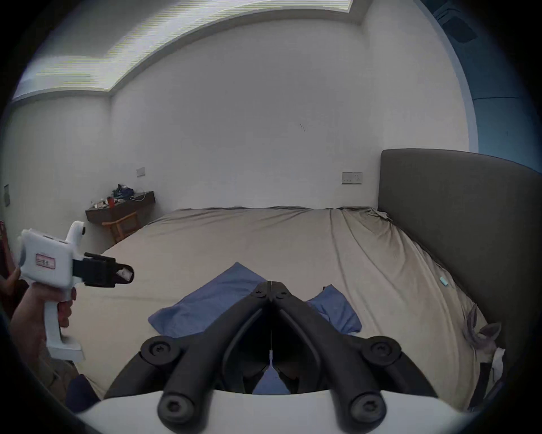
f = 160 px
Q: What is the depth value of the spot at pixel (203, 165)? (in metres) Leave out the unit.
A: 1.322
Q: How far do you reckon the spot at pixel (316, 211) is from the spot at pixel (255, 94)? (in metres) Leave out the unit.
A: 1.075
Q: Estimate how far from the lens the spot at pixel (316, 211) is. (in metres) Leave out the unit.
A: 1.226
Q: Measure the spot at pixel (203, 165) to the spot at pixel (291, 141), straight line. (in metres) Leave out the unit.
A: 0.793
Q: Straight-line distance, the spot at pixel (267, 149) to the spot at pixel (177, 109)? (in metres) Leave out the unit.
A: 1.013
